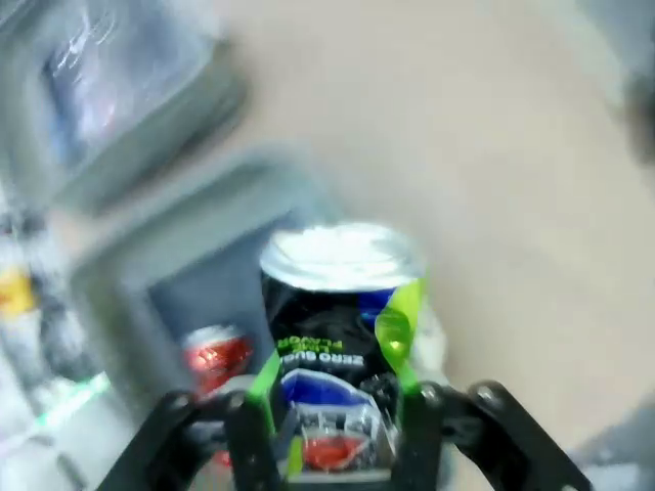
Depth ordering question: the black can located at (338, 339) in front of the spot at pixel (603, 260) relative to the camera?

Yes

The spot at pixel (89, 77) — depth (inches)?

About 12.6 in

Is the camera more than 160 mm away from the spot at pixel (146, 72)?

Yes

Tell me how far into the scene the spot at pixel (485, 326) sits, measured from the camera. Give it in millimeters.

About 300 mm

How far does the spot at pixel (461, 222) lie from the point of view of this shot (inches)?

About 11.8 in

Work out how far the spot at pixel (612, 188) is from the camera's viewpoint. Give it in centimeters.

About 28.1 cm

